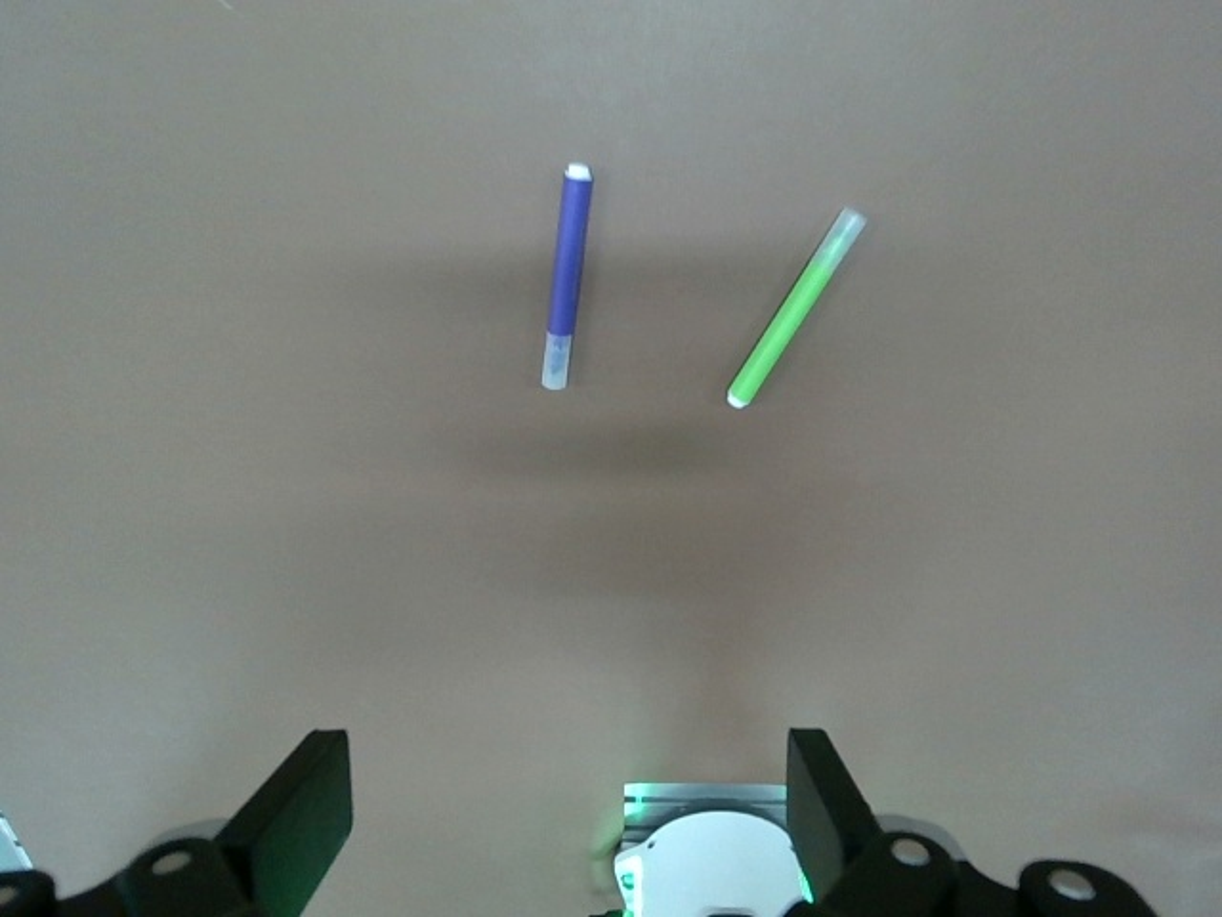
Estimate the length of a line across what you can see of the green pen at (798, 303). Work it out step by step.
True size ≈ 13.2 cm
Opposite edges: (733, 406), (856, 213)
Apparent size = √((856 − 733)² + (406 − 213)²) = 229 px
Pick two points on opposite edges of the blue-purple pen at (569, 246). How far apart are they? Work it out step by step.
True size ≈ 13.5 cm
Opposite edges: (552, 389), (580, 163)
Apparent size = √((580 − 552)² + (389 − 163)²) = 228 px
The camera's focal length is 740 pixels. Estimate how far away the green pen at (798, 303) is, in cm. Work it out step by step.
Distance from the camera = focal length × true size / apparent size = 740 × 13.2 / 229 = 42.7 cm
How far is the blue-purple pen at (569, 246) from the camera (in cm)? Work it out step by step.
Distance from the camera = focal length × true size / apparent size = 740 × 13.5 / 228 = 43.8 cm
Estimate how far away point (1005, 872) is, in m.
0.668
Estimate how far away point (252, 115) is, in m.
0.408
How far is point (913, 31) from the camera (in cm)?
38.1
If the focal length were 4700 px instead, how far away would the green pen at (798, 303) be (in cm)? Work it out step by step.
Distance from the camera = focal length × true size / apparent size = 4700 × 13.2 / 229 = 270.9 cm
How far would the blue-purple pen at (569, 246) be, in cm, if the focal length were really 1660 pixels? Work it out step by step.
Distance from the camera = focal length × true size / apparent size = 1660 × 13.5 / 228 = 98.3 cm
